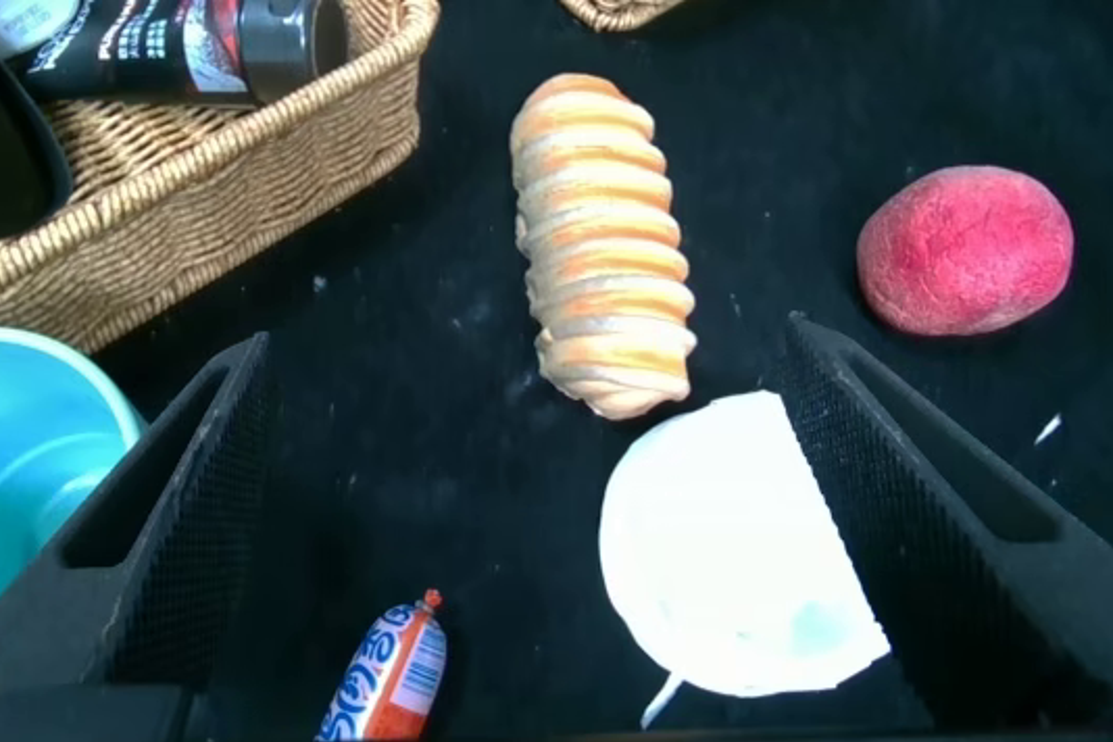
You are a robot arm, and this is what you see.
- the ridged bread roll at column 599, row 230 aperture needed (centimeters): 5.7
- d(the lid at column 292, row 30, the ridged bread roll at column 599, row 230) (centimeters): 13.3
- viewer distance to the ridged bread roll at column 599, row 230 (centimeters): 24.5
